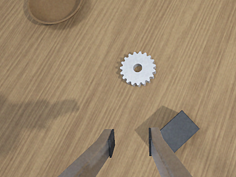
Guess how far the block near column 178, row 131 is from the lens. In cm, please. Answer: around 23.3 cm
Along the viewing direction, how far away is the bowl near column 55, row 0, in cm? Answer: around 35.0 cm
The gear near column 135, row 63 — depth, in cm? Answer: around 28.5 cm
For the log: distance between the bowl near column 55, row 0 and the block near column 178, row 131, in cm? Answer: around 26.7 cm
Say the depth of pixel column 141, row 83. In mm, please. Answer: around 280 mm
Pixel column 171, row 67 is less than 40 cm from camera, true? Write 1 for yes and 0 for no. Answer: 1
